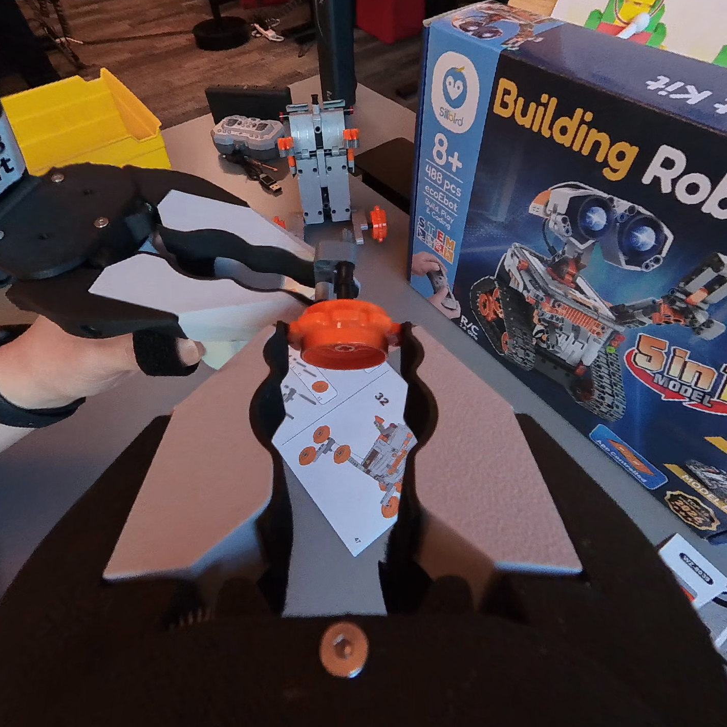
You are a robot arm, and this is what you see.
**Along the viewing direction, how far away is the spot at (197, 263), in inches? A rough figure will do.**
8 in from the camera.

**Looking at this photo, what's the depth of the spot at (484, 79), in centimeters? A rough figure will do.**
About 24 cm.

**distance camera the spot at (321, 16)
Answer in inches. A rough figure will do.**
Estimated at 23 in.

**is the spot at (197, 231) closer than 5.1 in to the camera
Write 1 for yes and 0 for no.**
0

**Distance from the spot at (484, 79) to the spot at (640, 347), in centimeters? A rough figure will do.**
About 18 cm.

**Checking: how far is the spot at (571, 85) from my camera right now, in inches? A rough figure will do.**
About 8 in.

